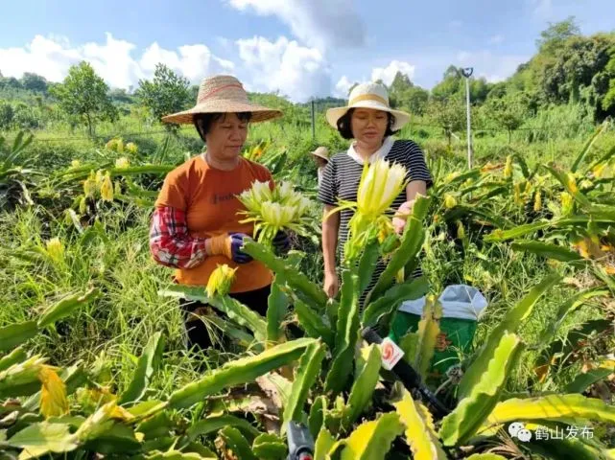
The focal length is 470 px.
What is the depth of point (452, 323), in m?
1.41
